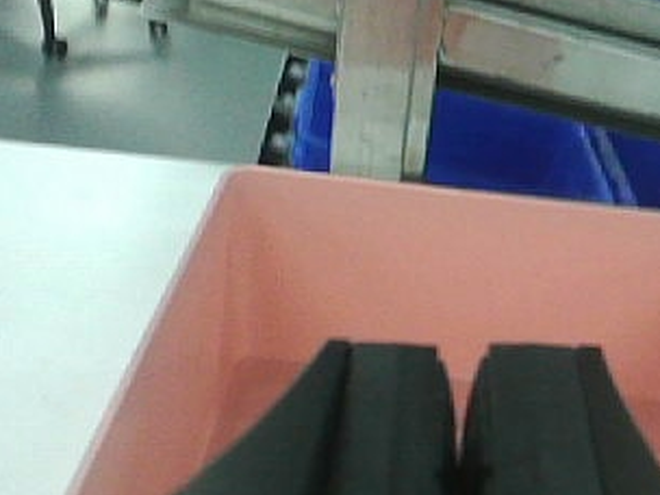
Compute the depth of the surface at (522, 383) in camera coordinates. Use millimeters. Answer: 104 mm
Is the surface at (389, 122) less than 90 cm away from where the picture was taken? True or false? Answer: true
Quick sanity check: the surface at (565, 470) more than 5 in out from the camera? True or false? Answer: false
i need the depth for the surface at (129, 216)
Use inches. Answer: 24.8 in
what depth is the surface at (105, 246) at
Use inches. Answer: 23.6 in
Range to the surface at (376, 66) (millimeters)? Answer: 666 mm
